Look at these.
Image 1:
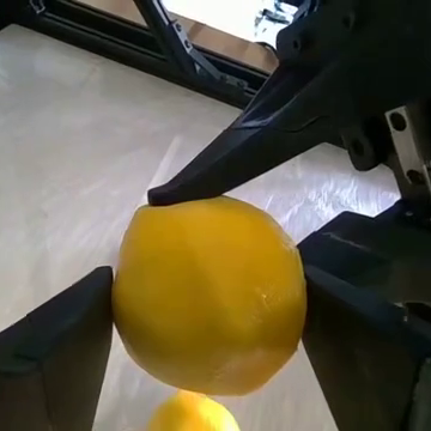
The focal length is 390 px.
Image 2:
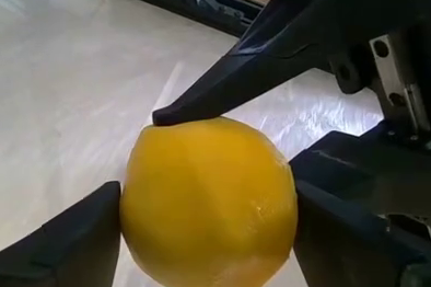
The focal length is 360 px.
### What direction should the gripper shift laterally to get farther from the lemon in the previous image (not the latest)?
Right

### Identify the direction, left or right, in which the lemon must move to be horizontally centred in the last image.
Right

